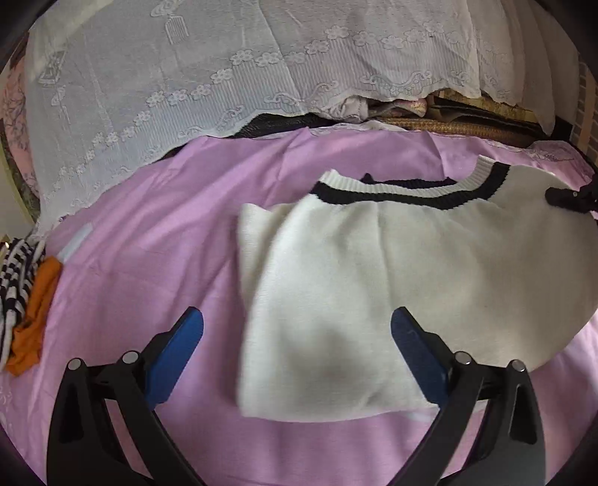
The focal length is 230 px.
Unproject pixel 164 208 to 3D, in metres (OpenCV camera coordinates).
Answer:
(-0.191, -0.055, 0.291)

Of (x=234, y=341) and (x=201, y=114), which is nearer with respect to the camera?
(x=234, y=341)

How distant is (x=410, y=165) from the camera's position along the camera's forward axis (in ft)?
0.965

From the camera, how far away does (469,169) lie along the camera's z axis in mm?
267

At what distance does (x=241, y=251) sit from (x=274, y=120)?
41.8 centimetres

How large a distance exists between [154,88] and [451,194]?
2.094ft

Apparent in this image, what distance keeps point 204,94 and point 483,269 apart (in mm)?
593

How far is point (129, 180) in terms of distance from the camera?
0.404 meters

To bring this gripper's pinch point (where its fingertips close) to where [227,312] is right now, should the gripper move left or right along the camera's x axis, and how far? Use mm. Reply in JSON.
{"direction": "left", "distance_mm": 53}

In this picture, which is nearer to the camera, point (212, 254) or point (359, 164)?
point (212, 254)

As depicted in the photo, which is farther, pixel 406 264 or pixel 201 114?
pixel 201 114

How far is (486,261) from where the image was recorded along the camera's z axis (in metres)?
0.141

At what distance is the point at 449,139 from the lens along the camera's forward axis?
32.5 cm

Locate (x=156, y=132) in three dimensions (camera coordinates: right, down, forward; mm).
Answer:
(-352, -286, 446)

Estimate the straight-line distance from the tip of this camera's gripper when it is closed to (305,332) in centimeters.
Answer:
2.4

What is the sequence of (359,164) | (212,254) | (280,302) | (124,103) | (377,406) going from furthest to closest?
1. (124,103)
2. (359,164)
3. (212,254)
4. (280,302)
5. (377,406)

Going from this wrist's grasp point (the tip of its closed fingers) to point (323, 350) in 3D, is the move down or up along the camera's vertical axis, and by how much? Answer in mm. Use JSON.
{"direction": "down", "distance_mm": 31}

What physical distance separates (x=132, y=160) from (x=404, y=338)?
2.168 feet

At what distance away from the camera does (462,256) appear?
0.499ft

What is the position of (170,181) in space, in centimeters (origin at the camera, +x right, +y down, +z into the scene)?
(-22.2, -11.5, 35.1)

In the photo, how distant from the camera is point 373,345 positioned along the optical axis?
0.130m

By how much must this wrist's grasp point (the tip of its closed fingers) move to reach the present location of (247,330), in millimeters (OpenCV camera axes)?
(-29, 16, 1)

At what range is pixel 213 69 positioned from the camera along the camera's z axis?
0.384 meters

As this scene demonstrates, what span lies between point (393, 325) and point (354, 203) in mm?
141

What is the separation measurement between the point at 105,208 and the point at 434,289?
1.763 feet

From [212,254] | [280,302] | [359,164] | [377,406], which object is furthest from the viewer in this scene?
[359,164]

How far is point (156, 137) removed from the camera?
452mm
